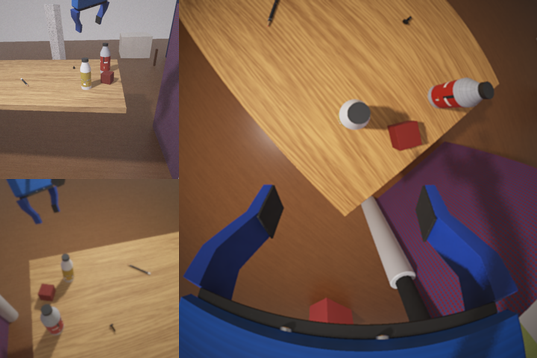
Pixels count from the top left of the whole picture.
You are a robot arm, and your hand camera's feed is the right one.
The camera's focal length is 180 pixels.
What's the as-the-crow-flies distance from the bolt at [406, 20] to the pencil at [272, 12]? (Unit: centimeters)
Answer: I'd say 30.5 cm.
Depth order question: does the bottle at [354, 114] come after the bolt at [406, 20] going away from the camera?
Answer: No
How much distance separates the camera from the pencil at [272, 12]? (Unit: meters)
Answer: Maybe 0.245 m.
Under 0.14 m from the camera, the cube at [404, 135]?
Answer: No
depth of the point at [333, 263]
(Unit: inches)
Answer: Roughly 48.7 in from the viewpoint.
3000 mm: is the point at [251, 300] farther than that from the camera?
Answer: No
